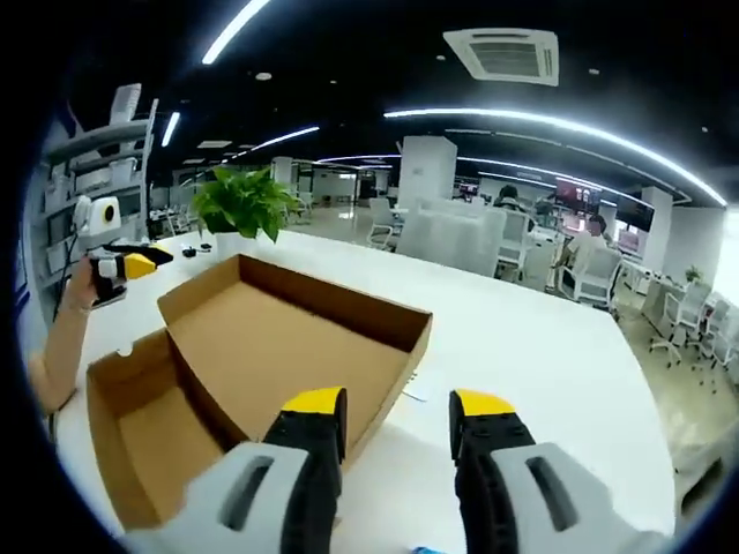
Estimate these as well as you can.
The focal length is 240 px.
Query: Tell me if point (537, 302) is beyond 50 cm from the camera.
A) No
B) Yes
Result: B
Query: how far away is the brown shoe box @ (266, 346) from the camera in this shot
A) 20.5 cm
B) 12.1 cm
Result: A
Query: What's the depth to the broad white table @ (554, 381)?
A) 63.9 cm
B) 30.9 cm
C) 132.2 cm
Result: B
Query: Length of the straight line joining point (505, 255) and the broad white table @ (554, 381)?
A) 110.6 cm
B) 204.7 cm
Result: B
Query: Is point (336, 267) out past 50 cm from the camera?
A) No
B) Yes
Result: B
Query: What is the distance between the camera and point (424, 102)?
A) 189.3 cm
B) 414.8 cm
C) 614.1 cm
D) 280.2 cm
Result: D
